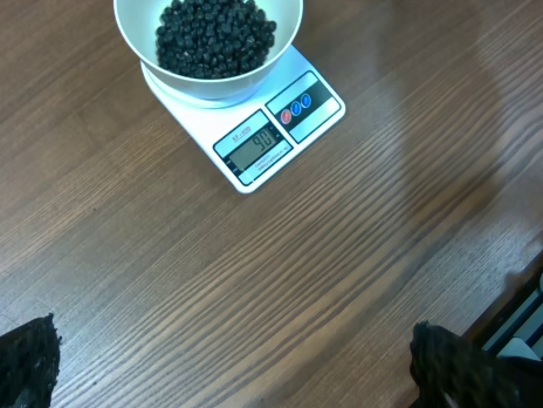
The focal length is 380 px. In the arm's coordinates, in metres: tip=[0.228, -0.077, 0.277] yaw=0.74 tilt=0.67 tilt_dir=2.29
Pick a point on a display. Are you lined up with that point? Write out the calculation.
Display: at (261, 142)
Spot straight below the gripper: (238, 303)
Gap right in the picture ~ 0.023 m
Gap up in the picture ~ 0.162 m
Picture right, in the arm's axes = (cos(yaw), sin(yaw)) = (cos(0.74), sin(0.74)) = (0.738, 0.674)
Picture up, in the arm's axes = (-sin(yaw), cos(yaw)) = (-0.674, 0.738)
Move = gap right * picture right + gap up * picture up = 0.023 * (0.738, 0.674) + 0.162 * (-0.674, 0.738) = (-0.092, 0.135) m
Goal = tip + move = (0.228, -0.077) + (-0.092, 0.135) = (0.136, 0.058) m
Length of the move = sqrt((-0.092)**2 + 0.135**2) = 0.163 m
Lined up (within 0.02 m)? 0.163 >= 0.02, so no
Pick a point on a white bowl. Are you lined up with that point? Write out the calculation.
White bowl: at (144, 18)
Spot straight below the gripper: (238, 303)
Gap right in the picture ~ -0.096 m
Gap up in the picture ~ 0.275 m
Picture right, in the arm's axes = (cos(yaw), sin(yaw)) = (cos(0.74), sin(0.74)) = (0.738, 0.674)
Picture up, in the arm's axes = (-sin(yaw), cos(yaw)) = (-0.674, 0.738)
Move = gap right * picture right + gap up * picture up = -0.096 * (0.738, 0.674) + 0.275 * (-0.674, 0.738) = (-0.256, 0.138) m
Goal = tip + move = (0.228, -0.077) + (-0.256, 0.138) = (-0.028, 0.061) m
Length of the move = sqrt((-0.256)**2 + 0.138**2) = 0.291 m
Lined up (within 0.02 m)? 0.291 >= 0.02, so no
